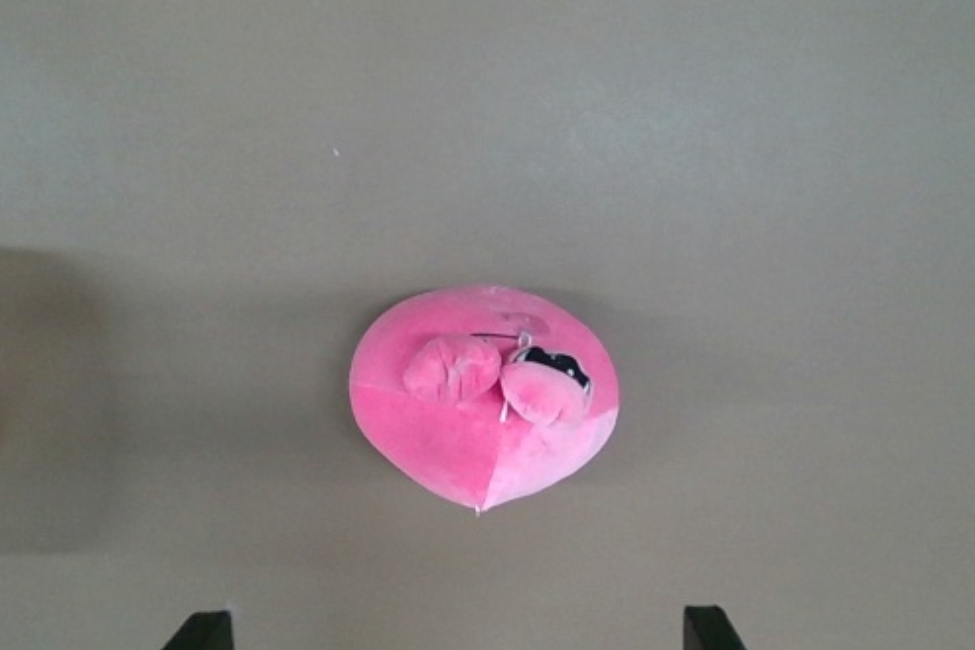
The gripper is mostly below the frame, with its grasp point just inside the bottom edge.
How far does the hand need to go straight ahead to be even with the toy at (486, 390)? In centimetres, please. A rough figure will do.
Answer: ~30 cm
